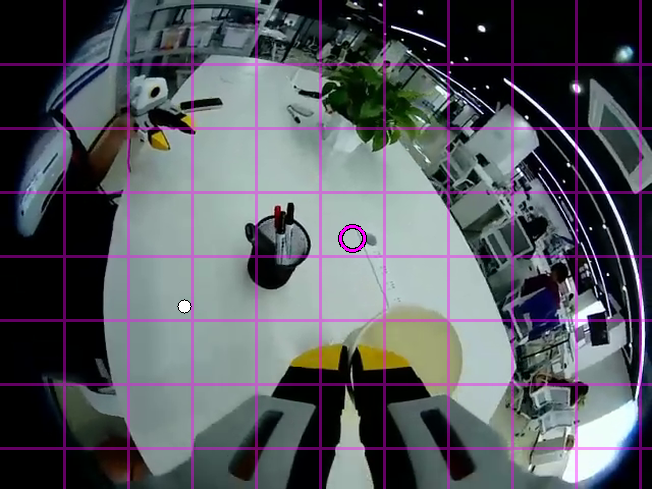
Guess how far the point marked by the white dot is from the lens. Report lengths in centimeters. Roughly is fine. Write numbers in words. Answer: Twenty-six centimetres
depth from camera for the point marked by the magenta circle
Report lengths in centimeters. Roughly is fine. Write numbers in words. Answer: Fifty-two centimetres
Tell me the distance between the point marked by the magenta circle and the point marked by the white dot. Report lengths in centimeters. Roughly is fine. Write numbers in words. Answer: Thirty-nine centimetres
